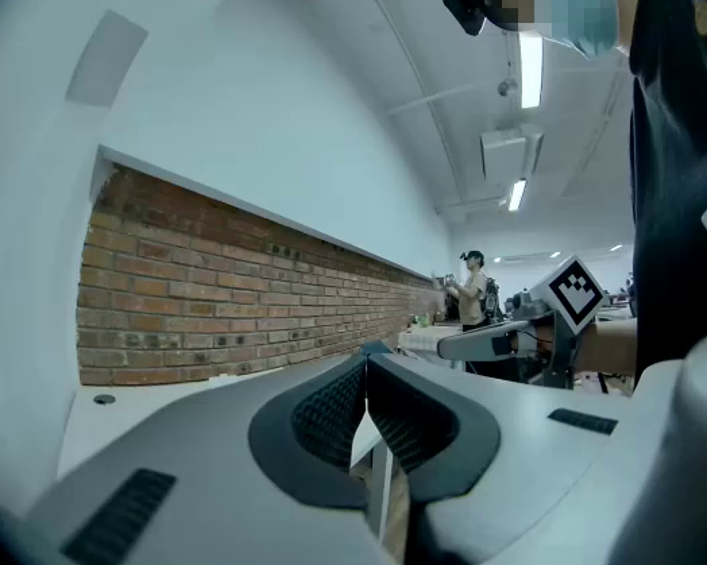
Q1. Estimate depth: the red brick wall at (x=230, y=301). Give it in meters. Answer in a sentence.
A1. The camera is 0.77 m from the red brick wall at (x=230, y=301).

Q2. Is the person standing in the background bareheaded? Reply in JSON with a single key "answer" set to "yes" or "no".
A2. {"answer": "no"}

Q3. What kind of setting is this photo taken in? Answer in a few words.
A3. A large, white-ceilinged indoor workspace

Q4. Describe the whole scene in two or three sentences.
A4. A wide-angle view looks out over a grey gripper with dark, textured jaws that hold a thin object, with a white surface below. A wall with a brick lower section and a plain white upper section runs into the distance, where a person in a dark cap and light top stands by a table. On the right are a black-and-white patterned marker and part of someone in dark clothing, under a white ceiling with bright lights.

